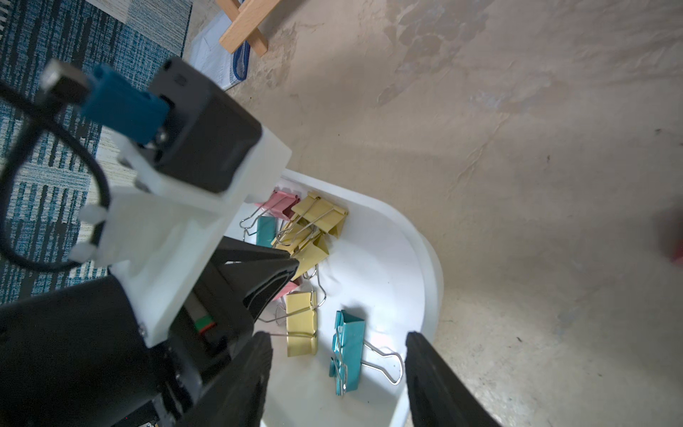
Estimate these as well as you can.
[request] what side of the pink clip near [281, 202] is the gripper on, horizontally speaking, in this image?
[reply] right
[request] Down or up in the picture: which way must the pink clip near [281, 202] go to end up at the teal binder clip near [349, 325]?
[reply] down
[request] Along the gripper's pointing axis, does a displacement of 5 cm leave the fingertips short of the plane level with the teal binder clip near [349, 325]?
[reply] yes
